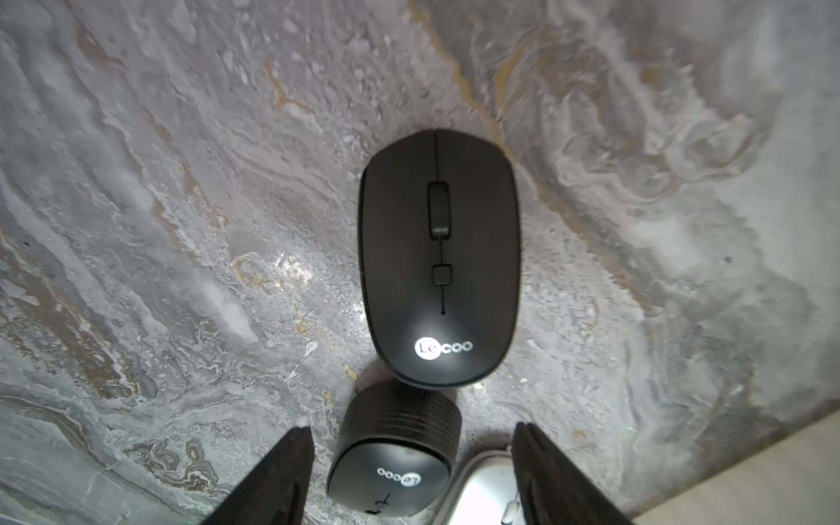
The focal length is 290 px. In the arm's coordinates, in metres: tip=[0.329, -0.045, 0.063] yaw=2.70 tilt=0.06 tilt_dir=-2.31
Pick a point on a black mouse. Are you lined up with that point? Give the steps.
Black mouse: at (439, 210)
Going straight down, the gripper lands at: (411, 384)
Gap right in the image ~ 0.009 m
Gap up in the image ~ 0.062 m
Image right, in the arm's axes = (cos(yaw), sin(yaw)) = (cos(2.70), sin(2.70)) = (-0.904, 0.427)
Image up, in the arm's axes = (-sin(yaw), cos(yaw)) = (-0.427, -0.904)
Move = gap right * image right + gap up * image up = 0.009 * (-0.904, 0.427) + 0.062 * (-0.427, -0.904) = (-0.035, -0.052) m
New position = tip + move = (0.329, -0.045) + (-0.035, -0.052) = (0.294, -0.097) m
Length of the move = sqrt((-0.035)**2 + (-0.052)**2) = 0.063 m
Lined up (within 0.02 m)? 0.063 >= 0.02, so no
